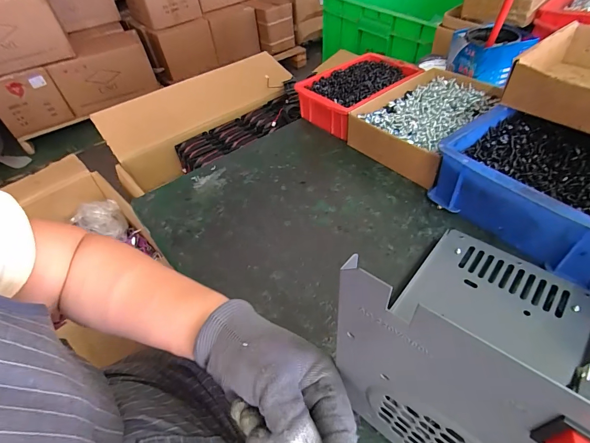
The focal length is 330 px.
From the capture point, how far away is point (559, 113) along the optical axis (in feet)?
1.273

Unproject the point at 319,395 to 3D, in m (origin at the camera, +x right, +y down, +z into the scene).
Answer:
(0.016, 0.111, 0.211)

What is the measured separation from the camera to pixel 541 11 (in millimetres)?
600

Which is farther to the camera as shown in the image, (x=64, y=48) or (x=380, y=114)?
(x=64, y=48)

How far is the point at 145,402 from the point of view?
0.331 meters

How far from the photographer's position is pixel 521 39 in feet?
1.729

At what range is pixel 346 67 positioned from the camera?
61.2 centimetres

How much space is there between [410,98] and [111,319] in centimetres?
52.0

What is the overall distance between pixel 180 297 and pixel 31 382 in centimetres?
10.3

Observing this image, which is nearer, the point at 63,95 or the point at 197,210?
the point at 197,210

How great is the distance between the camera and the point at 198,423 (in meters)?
0.346

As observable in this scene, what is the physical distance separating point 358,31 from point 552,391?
3.476 ft

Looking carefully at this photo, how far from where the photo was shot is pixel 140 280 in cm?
28.3

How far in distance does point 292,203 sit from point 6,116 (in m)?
2.083

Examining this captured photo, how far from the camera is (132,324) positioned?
273 mm

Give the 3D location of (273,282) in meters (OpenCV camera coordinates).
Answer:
(-0.024, 0.068, 0.369)

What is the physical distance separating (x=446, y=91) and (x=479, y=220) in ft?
0.869

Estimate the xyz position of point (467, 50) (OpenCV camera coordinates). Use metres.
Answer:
(0.278, -0.276, 0.534)

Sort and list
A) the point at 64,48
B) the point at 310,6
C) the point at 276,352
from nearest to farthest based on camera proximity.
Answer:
the point at 276,352 < the point at 64,48 < the point at 310,6

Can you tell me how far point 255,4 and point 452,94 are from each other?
7.305ft

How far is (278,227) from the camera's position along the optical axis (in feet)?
1.391

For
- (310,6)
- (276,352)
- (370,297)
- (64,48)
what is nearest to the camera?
(370,297)

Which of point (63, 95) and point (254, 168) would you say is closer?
point (254, 168)
